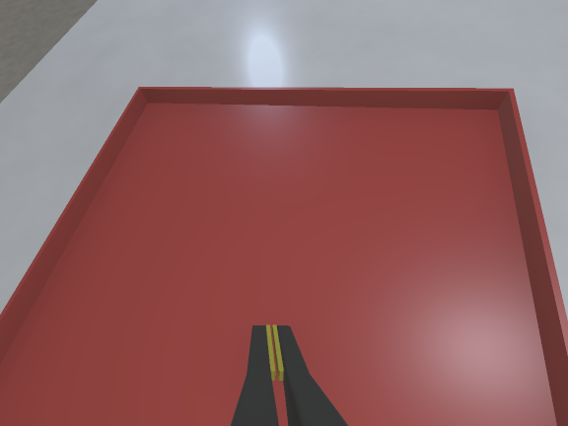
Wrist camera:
Query: How much up or down, in gripper terms, separates the jaws' aim from point [106, 381]? [centimeters] Write numbers in words.
Result: Three centimetres down
Query: Let me know the depth of the tray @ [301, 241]. [centimeters] Write numbers in words.
Result: Eighteen centimetres
Query: How far does the tray sit to either side of the jaws? [centimeters] Write numbers in words.
Result: Two centimetres to the right
